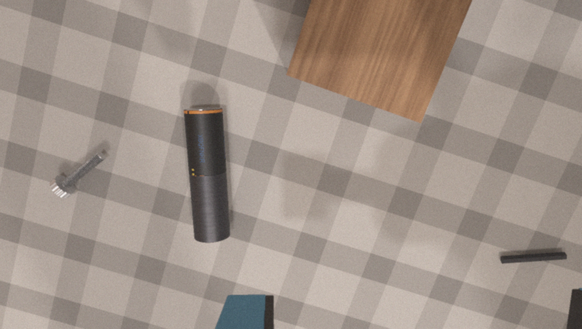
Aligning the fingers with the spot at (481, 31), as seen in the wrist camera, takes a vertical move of 8.7 cm up.
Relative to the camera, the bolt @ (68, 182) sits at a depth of 20.4 cm.
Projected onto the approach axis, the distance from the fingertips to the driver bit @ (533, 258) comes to 10.3 cm.
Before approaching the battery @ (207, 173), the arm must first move 7.0 cm left and 2.1 cm up.
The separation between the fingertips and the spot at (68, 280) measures 19.7 cm.
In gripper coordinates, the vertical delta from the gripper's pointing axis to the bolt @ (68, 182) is 1.4 cm up.
